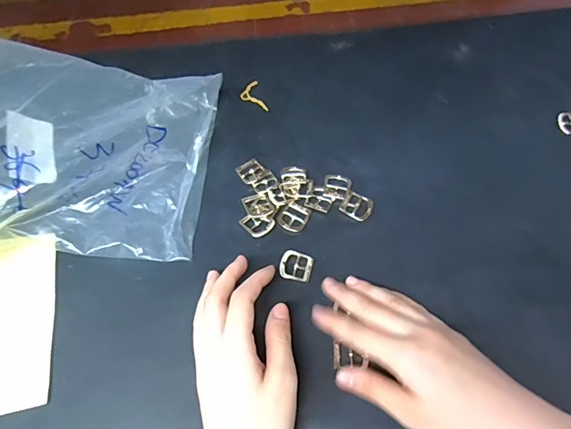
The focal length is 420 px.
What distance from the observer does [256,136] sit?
44.4cm

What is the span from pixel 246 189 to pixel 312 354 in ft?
0.545

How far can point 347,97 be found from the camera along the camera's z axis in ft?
1.498

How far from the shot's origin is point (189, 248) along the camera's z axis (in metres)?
0.381

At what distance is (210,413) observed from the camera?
0.942 feet

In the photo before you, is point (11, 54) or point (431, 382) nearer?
point (431, 382)

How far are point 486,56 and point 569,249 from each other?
239 millimetres

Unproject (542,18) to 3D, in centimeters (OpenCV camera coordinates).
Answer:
(30.5, -23.3, 50.5)

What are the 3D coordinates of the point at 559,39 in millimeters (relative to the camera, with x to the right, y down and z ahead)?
(311, -199, 483)

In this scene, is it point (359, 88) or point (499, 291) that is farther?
point (359, 88)

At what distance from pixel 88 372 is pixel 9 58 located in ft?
0.814

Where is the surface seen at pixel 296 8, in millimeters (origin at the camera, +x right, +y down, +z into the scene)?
(45, -824, 1695)

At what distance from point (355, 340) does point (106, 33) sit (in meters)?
1.685

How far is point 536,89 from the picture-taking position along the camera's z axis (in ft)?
1.458

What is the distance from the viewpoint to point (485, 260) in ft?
1.170

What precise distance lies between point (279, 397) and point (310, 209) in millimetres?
174

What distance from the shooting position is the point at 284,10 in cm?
169.9

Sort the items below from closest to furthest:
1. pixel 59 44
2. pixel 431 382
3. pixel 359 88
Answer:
1. pixel 431 382
2. pixel 359 88
3. pixel 59 44

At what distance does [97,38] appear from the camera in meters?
1.603

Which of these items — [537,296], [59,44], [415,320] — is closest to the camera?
[415,320]

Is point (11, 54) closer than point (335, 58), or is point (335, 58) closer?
point (11, 54)

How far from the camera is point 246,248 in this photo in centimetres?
37.7

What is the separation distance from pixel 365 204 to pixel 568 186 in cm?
18.8
